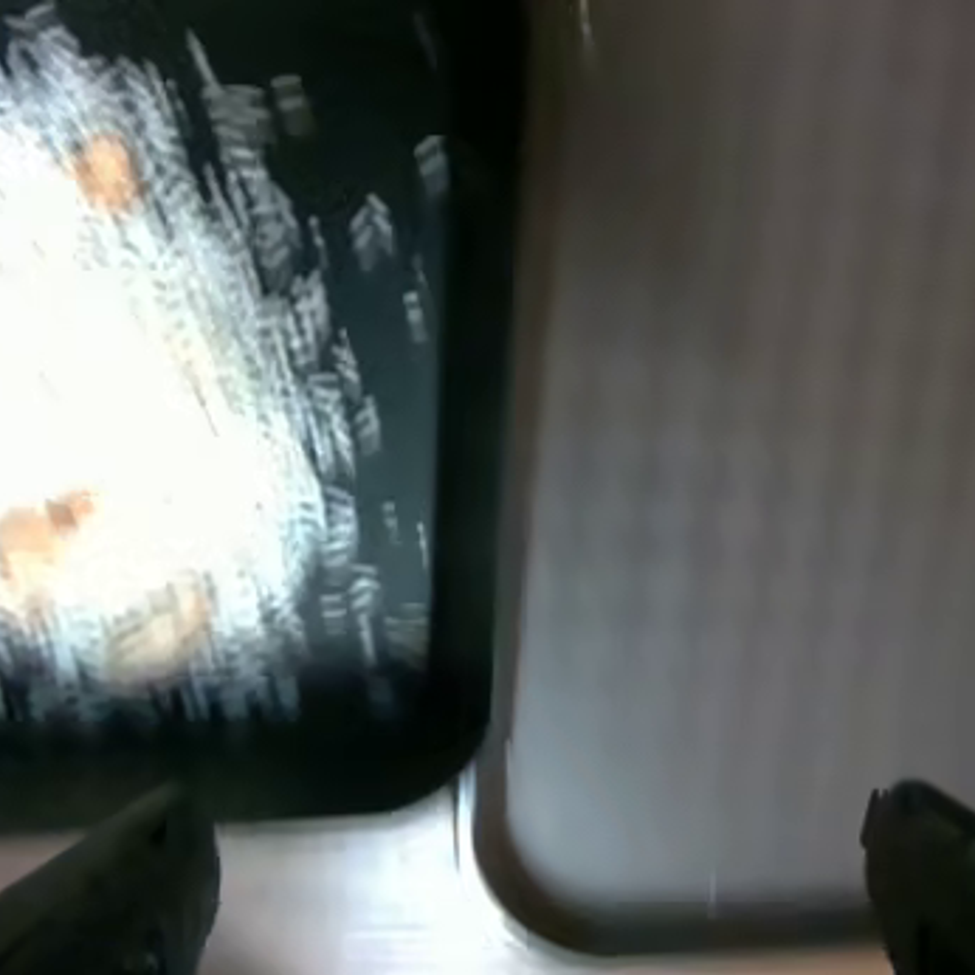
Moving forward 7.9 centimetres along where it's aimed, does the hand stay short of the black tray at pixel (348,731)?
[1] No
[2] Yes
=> 2
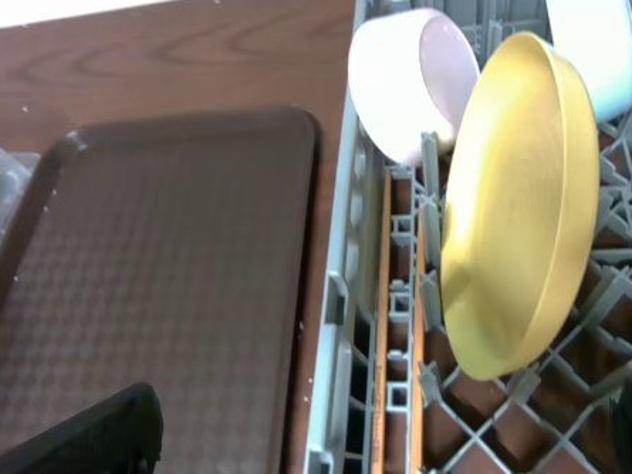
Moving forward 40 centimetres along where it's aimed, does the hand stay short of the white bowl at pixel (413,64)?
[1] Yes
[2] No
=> 2
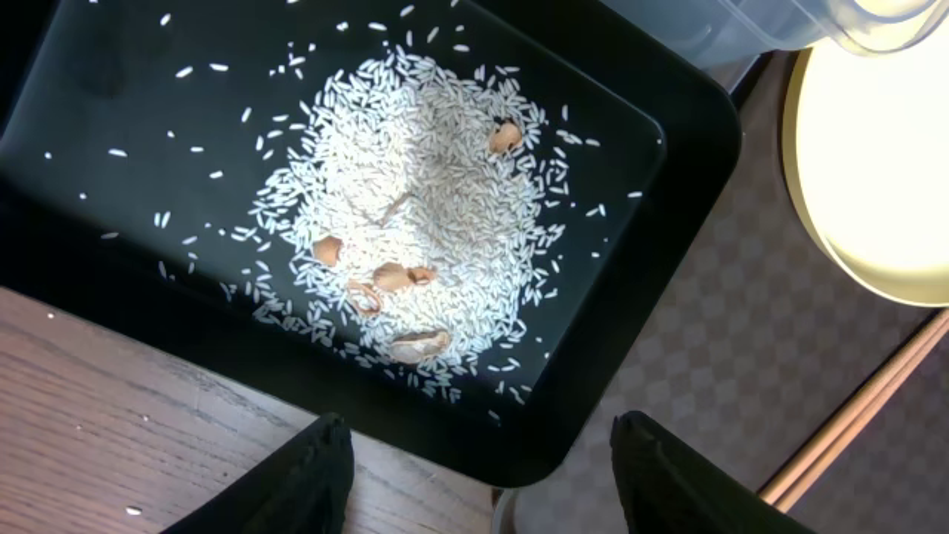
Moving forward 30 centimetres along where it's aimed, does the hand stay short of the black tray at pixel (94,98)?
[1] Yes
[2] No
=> 2
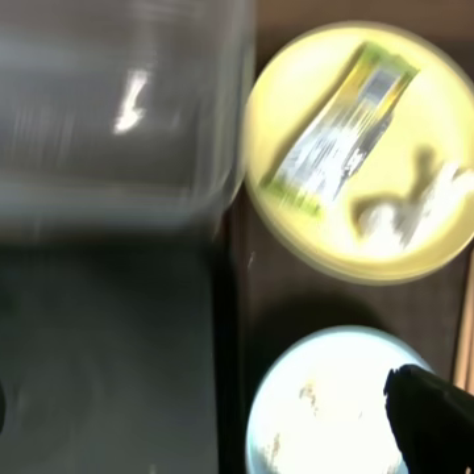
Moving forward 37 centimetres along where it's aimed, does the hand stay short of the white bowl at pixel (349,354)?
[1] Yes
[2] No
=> 2
